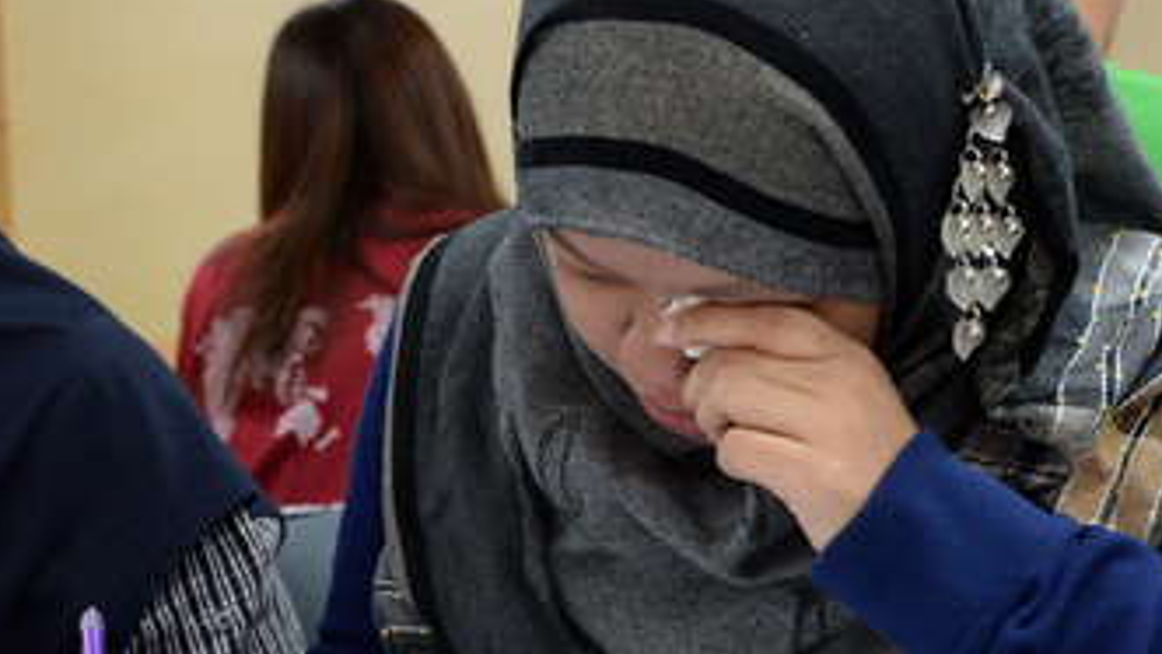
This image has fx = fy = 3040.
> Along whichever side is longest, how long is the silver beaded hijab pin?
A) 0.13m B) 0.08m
A)
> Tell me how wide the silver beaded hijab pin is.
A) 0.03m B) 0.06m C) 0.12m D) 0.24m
A)
